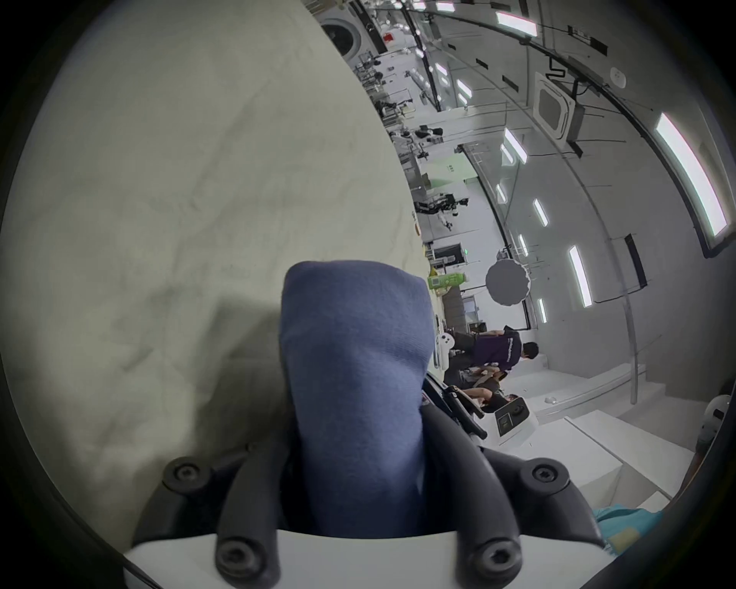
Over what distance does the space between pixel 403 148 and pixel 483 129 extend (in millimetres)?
3481

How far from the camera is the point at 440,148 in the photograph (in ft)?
19.417

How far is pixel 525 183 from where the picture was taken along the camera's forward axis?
227.44 inches

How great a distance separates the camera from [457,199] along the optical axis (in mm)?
4136

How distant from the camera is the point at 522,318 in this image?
6887 mm

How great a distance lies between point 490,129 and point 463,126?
0.993m

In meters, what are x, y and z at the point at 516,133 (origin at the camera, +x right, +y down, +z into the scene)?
(5.092, -5.589, 4.930)

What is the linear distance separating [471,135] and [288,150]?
8080 mm

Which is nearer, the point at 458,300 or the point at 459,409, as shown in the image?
the point at 459,409

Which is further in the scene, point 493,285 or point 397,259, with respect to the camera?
point 493,285

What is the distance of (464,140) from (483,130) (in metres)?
0.751

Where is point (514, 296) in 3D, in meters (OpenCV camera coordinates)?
(2.386, 0.025, 3.038)

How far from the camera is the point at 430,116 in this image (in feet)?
16.894

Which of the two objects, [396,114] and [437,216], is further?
[396,114]

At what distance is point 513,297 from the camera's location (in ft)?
9.979

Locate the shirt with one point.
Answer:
(355, 359)

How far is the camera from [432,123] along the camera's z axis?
5.151 meters

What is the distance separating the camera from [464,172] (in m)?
4.547
